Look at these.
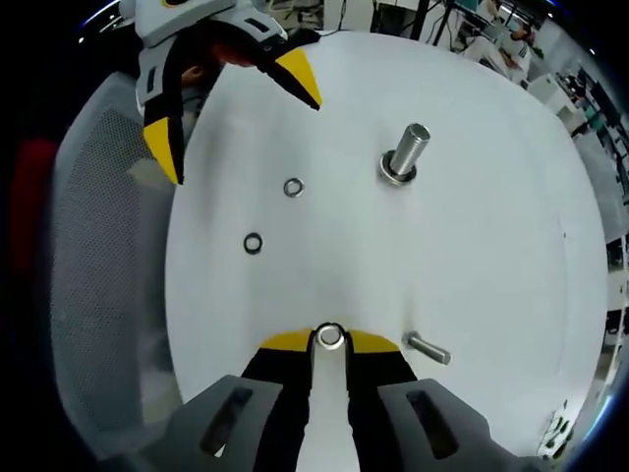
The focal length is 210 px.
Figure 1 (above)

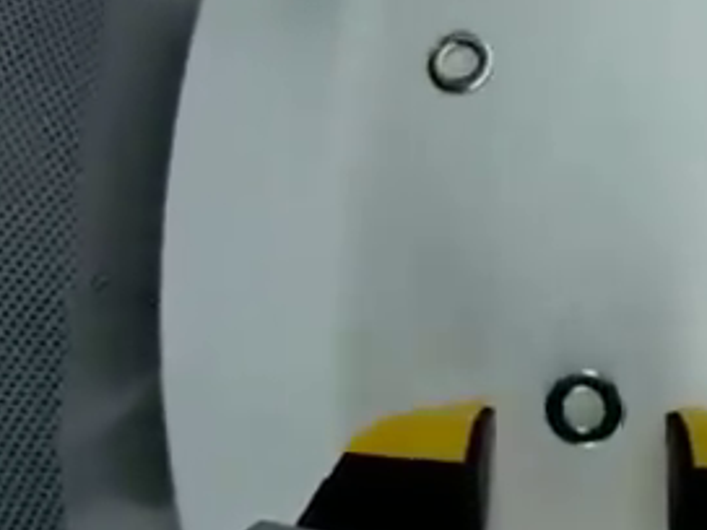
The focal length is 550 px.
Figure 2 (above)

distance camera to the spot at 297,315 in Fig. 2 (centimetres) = 16
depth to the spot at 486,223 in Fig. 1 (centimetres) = 17
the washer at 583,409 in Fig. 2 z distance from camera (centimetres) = 13
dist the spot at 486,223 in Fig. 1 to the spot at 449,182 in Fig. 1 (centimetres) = 6
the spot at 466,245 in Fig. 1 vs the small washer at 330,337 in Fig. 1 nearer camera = small washer at 330,337 in Fig. 1
